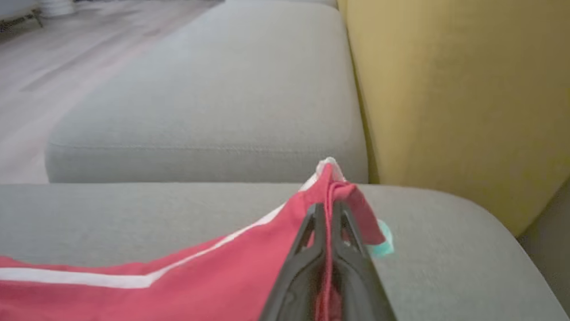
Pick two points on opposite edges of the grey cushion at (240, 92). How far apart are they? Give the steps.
True size ≈ 51.8 cm
Opposite edges: (93, 92), (355, 92)
Apparent size = 355 - 93 = 262 px
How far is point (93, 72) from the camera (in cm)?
148.3
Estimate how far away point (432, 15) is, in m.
0.334
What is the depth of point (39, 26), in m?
2.154
